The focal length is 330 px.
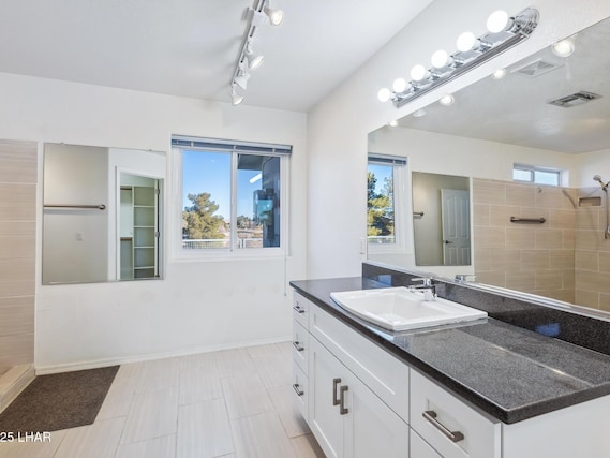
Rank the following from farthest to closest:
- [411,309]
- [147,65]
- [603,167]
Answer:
[147,65], [411,309], [603,167]

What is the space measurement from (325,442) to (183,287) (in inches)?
80.5

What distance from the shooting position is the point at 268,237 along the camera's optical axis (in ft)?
11.7

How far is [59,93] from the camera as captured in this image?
110 inches

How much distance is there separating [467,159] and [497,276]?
1.96 ft

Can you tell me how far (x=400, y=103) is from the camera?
6.45 feet

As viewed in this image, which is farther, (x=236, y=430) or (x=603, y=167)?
(x=236, y=430)

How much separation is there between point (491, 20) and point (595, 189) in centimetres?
77

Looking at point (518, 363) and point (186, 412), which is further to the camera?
point (186, 412)

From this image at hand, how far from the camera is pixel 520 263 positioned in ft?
4.48

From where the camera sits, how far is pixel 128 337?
2978mm

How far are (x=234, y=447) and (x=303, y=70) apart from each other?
255 centimetres

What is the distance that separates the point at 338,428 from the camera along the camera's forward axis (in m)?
1.46

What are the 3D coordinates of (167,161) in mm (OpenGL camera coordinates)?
(-1253, 619, -3086)

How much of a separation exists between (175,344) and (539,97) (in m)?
3.24

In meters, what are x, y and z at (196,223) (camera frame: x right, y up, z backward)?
(-1.06, 0.05, -3.30)

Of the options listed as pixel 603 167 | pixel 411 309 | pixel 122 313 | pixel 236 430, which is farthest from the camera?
pixel 122 313

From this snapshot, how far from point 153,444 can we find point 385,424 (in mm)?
1465

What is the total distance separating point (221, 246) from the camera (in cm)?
339

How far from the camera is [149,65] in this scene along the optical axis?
8.25ft

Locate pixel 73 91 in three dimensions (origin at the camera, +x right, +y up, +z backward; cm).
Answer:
(-191, 113, -281)

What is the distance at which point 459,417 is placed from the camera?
80 cm

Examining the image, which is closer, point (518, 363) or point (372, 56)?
point (518, 363)
